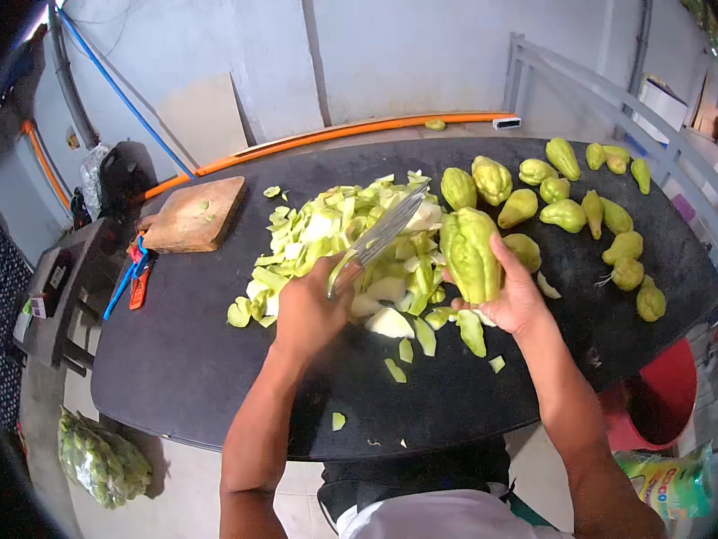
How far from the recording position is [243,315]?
0.455 meters

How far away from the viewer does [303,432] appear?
13.10 inches

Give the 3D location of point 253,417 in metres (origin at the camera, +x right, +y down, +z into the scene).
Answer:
(-0.130, 0.178, 0.283)

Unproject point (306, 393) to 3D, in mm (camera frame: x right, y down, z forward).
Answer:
(-76, 174, 356)

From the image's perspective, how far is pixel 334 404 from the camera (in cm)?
35.1

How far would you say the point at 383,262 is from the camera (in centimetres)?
44.8

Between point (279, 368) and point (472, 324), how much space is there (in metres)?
0.276

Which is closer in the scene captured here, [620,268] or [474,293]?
[474,293]

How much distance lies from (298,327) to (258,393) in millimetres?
101

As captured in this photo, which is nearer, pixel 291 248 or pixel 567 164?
pixel 291 248

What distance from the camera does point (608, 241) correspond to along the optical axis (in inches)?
17.04

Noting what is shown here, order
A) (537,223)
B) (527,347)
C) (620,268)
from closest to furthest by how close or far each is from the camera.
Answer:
(527,347)
(620,268)
(537,223)

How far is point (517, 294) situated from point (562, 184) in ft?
1.323

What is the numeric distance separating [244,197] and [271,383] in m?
0.520

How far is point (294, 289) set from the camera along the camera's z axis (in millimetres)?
308

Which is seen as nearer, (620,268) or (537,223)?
(620,268)

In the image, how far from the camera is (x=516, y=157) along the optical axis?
636 millimetres

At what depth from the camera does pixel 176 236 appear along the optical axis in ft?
1.924

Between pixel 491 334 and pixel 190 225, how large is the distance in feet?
2.273

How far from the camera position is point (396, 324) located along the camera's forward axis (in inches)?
15.92

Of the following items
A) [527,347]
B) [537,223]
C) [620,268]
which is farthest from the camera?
[537,223]

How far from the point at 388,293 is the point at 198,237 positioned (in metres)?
0.458

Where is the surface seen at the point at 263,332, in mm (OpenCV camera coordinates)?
(-162, 107, 440)
